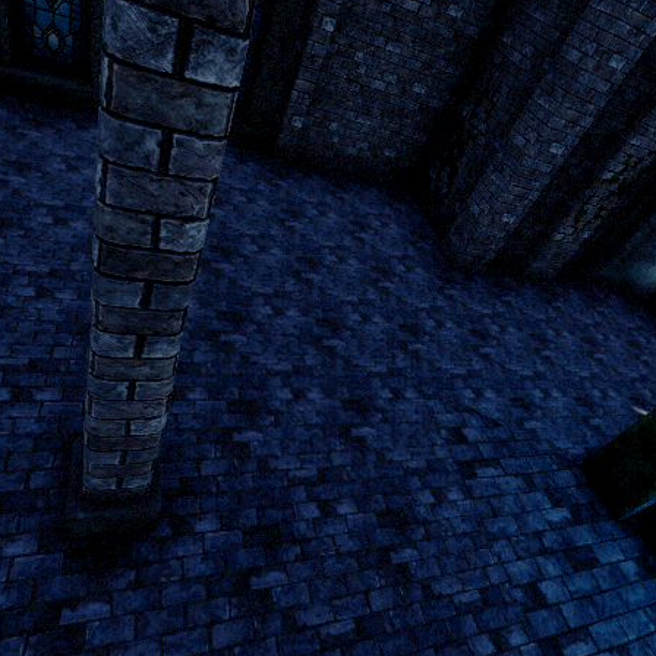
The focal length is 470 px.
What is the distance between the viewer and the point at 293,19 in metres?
8.67

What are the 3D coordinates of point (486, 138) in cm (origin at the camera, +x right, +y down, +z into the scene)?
(329, -394, 945)

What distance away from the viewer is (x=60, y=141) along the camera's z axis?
8101mm

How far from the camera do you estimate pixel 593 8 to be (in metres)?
7.02

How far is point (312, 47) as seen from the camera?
29.1 ft

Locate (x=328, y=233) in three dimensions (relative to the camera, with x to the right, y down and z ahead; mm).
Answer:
(23, -1864, 9090)

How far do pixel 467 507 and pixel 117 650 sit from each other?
391cm

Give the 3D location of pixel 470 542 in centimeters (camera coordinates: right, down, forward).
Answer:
(165, 245, 547)

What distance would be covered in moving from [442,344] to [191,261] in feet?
20.2

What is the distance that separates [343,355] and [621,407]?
17.8 ft

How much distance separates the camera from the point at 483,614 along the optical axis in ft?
16.2

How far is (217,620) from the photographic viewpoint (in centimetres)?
411

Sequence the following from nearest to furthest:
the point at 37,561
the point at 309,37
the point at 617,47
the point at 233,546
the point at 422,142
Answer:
the point at 37,561, the point at 233,546, the point at 617,47, the point at 309,37, the point at 422,142

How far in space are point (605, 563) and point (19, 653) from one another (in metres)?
6.25

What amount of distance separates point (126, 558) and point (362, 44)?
9417mm

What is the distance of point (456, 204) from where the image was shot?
10.2 meters

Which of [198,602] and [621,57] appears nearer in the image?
[198,602]

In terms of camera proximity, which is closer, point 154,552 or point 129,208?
point 129,208

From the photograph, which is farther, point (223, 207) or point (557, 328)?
point (557, 328)

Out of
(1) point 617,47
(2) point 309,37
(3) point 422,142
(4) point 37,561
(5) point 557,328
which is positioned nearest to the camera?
(4) point 37,561

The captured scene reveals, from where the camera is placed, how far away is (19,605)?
3.73 metres

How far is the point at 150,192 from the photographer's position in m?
2.03

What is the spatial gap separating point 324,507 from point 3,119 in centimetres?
828
